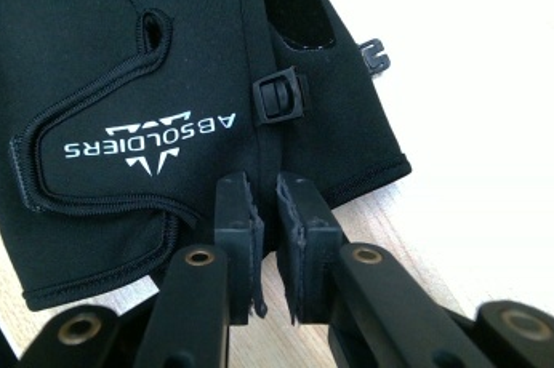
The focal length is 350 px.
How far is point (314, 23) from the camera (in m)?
0.10
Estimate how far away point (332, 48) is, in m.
0.10
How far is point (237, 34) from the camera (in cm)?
9.4
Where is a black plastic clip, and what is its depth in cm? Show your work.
Pixel: (281, 90)
Opposite edges: (254, 101), (307, 90)
Apparent size = sqrt((307 - 254)**2 + (101 - 90)**2) = 54 px
Actual size ~ 1.4 cm
Distance = focal length * actual size / apparent size = 350 * 1.4 / 54 = 9.1 cm
